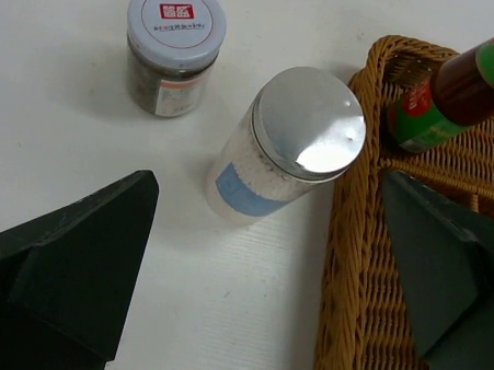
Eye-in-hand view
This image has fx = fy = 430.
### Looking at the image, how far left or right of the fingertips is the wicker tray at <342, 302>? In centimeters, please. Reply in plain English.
Something like 4.6 centimetres to the right.

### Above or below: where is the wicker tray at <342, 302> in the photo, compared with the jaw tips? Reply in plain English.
In the photo, the wicker tray at <342, 302> is below the jaw tips.

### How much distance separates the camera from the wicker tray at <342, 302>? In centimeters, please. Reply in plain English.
About 28.7 centimetres from the camera.

